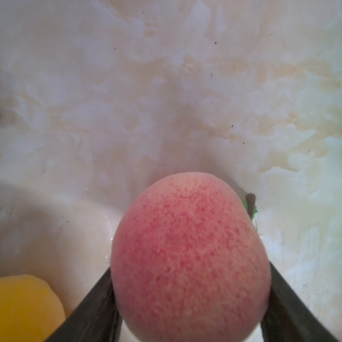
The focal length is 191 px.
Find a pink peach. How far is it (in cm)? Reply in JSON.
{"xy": [187, 236], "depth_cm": 6.4}
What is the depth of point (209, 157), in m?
0.123
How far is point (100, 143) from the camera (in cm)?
11.6
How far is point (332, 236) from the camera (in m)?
0.137
